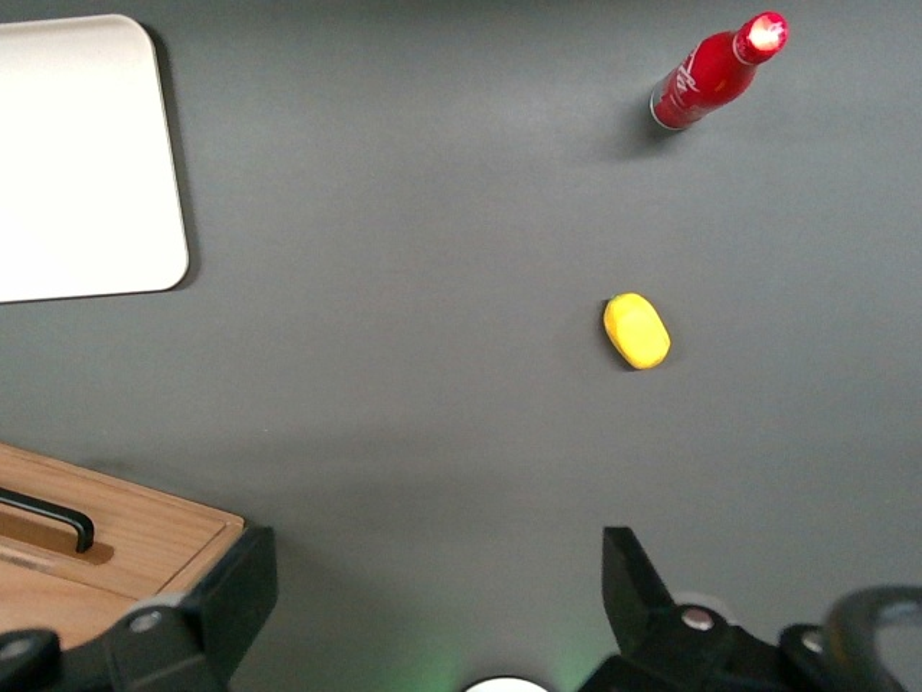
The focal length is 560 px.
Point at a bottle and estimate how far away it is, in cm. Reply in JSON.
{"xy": [715, 72], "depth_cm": 41.1}
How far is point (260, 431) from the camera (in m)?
0.611
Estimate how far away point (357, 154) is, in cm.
55.6
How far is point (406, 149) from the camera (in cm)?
55.4
